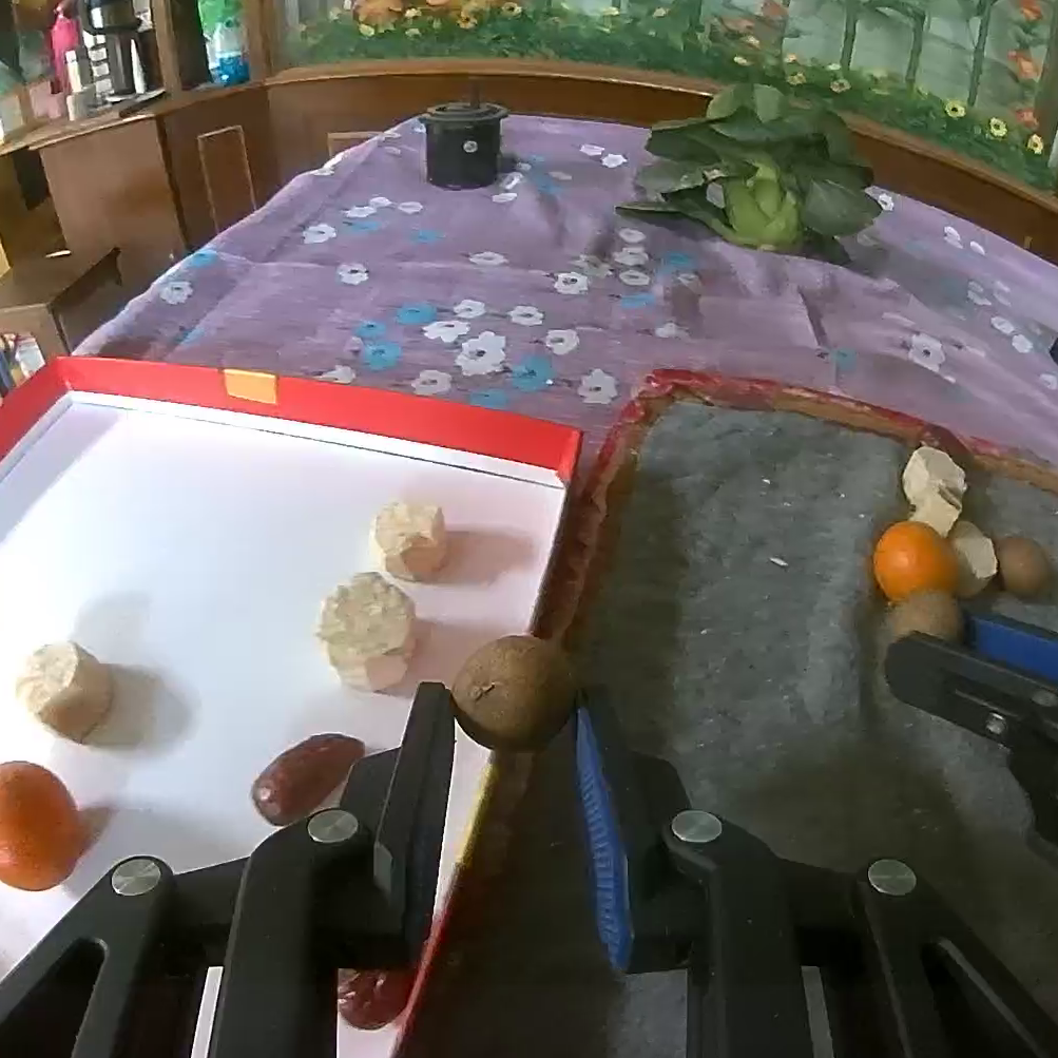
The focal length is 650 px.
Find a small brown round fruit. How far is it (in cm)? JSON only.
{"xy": [514, 689], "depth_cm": 11.2}
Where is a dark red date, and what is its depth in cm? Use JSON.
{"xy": [296, 778], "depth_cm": 14.9}
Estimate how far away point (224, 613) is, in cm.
19.3
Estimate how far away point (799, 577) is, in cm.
20.8
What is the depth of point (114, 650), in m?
0.181
